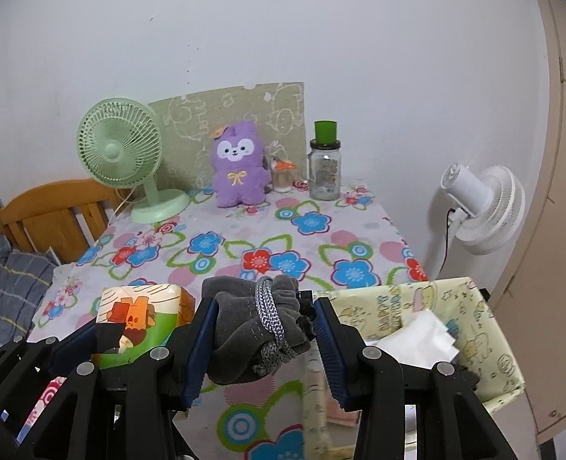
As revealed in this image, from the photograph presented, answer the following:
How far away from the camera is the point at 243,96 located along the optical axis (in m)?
0.612

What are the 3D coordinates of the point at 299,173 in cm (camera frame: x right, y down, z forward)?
(4.9, -16.4, 73.4)

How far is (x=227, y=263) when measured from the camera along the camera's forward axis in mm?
441

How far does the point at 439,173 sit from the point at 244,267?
71.7cm

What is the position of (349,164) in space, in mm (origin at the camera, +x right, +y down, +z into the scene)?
(197, -192, 722)

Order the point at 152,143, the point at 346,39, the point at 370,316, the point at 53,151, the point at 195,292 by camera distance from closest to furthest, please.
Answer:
the point at 370,316 → the point at 195,292 → the point at 152,143 → the point at 346,39 → the point at 53,151

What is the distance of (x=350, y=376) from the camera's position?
69 millimetres

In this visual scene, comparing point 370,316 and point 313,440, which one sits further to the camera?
point 370,316

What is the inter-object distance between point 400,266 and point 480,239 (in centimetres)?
38.9

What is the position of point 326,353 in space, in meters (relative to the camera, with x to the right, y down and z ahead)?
(0.017, 0.048, 0.091)

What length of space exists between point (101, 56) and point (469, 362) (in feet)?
3.385

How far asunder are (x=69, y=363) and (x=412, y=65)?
2.848ft

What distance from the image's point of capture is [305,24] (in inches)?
19.91

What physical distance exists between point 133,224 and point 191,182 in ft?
0.736

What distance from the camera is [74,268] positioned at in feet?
1.435

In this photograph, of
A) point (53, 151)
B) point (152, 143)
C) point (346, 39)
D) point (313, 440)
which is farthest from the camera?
point (53, 151)

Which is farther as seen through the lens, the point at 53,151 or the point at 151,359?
the point at 53,151

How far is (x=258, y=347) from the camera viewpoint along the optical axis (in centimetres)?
9.7

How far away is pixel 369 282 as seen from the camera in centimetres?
38.4

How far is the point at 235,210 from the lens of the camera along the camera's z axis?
604 millimetres

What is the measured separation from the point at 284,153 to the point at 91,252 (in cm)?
57.7

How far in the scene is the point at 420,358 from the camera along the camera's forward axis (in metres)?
0.198

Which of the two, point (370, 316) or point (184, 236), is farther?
point (184, 236)
